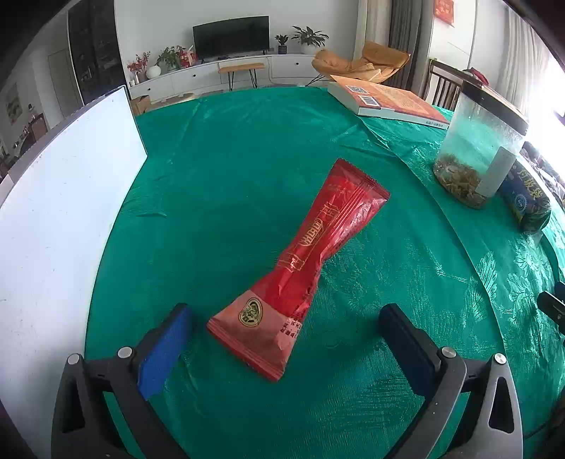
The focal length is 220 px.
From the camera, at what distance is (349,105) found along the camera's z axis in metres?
0.270

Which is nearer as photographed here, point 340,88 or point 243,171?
point 243,171

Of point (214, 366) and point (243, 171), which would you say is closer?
point (214, 366)

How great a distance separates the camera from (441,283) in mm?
125

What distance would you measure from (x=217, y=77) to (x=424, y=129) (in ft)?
8.295

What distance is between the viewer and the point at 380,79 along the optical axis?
1320 millimetres

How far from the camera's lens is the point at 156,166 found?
0.187 meters

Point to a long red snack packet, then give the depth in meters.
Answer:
(311, 261), 0.106 meters

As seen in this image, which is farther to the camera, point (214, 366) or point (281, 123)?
point (281, 123)

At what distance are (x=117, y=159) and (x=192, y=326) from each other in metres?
0.171

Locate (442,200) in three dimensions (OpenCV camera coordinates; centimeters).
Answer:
(15.7, -4.2, 17.3)

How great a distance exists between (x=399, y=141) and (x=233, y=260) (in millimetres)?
247

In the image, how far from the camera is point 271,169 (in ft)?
0.591

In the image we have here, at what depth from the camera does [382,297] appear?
0.122 m

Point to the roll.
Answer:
[528, 200]

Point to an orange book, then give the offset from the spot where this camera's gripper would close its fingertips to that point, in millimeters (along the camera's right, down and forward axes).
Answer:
(385, 101), offset (161, -263, 139)

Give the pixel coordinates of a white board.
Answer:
(52, 219)

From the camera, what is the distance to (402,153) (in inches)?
8.39

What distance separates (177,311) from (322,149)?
18.8cm

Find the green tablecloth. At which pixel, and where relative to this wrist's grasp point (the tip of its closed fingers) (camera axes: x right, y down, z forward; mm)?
[229,177], offset (-47, -90, 44)

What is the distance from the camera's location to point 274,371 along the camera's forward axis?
0.296 feet

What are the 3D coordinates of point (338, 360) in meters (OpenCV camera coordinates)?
(0.028, 0.063, 0.102)
